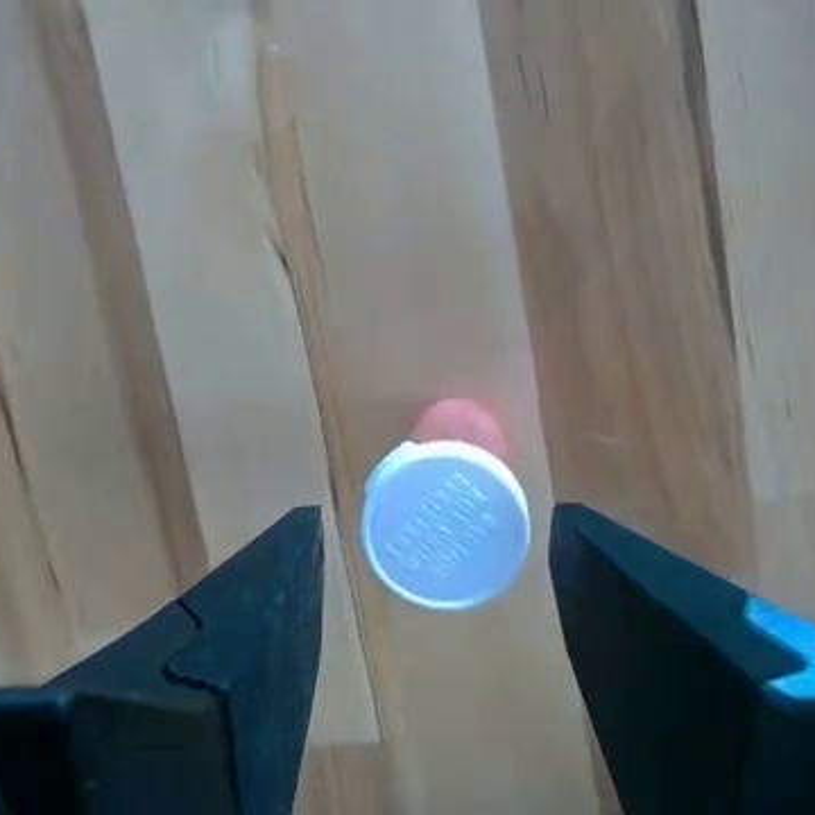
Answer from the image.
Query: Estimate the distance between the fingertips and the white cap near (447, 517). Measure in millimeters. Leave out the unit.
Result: 4
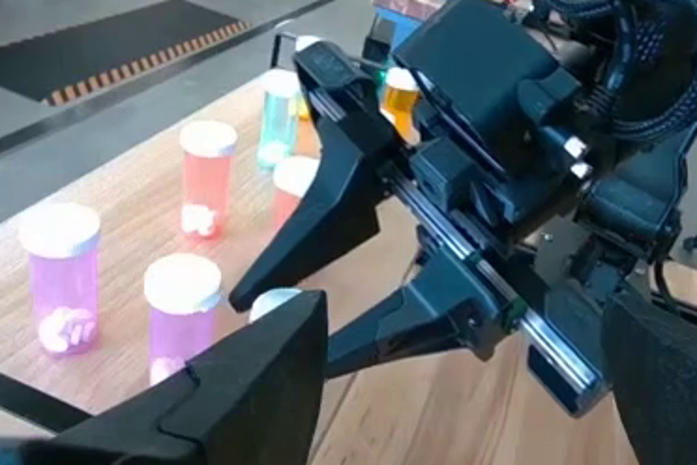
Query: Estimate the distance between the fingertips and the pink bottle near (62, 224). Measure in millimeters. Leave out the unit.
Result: 196
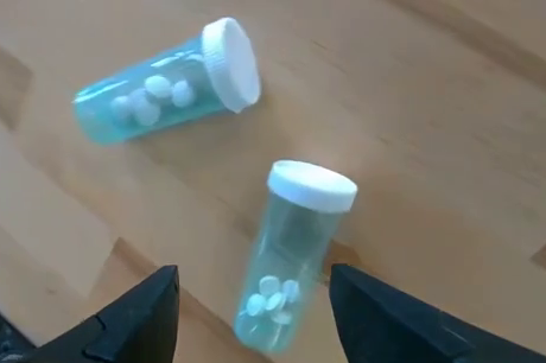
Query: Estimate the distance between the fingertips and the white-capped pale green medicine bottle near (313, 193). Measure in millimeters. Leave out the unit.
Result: 29
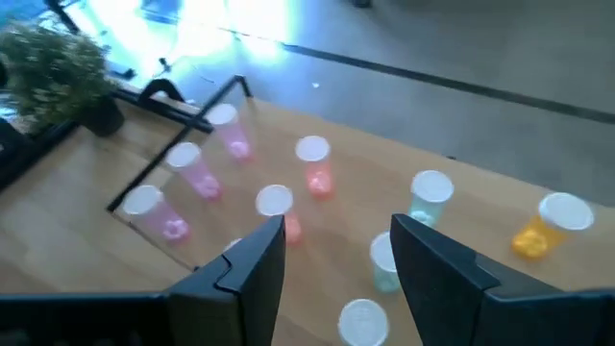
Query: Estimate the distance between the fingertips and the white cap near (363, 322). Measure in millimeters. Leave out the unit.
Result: 93
